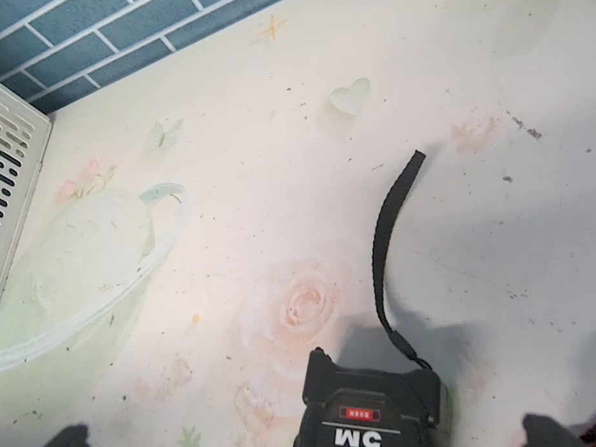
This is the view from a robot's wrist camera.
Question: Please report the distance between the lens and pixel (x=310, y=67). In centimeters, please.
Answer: 37.9 centimeters.

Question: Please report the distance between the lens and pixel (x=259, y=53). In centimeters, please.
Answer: 41.8 centimeters.

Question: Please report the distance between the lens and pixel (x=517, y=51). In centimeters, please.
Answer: 29.5 centimeters.

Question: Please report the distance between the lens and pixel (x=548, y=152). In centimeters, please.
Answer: 26.0 centimeters.

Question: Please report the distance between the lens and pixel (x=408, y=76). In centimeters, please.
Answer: 32.9 centimeters.

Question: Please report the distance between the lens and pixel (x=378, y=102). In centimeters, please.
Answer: 33.1 centimeters.

